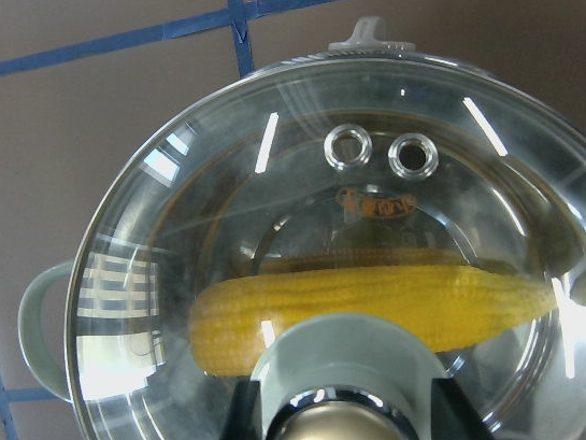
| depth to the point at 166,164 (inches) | 8.0 |
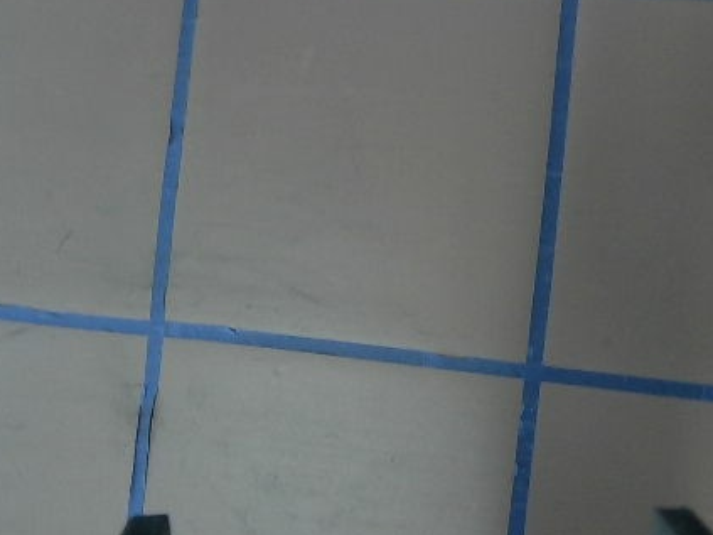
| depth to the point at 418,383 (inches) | 19.2 |
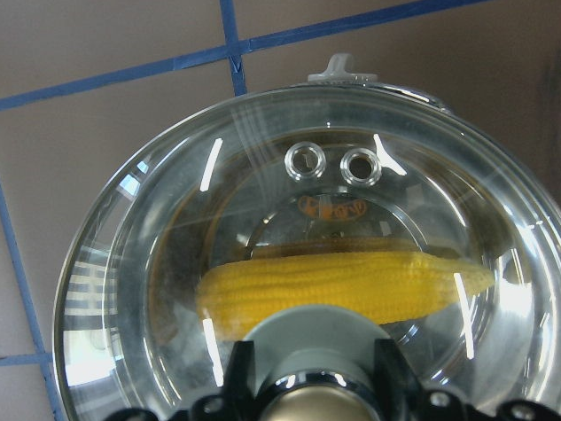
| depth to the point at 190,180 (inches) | 8.5 |
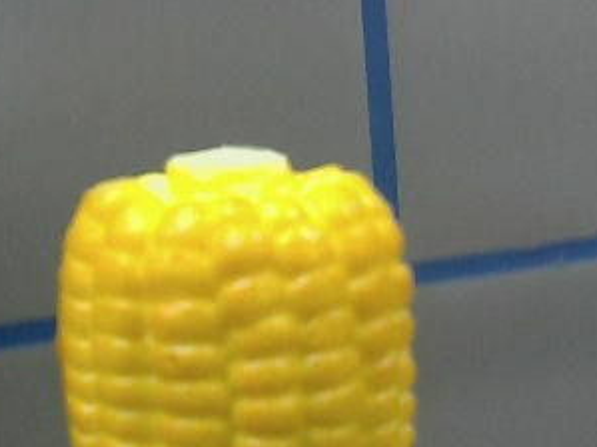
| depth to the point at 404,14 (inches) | 14.2 |
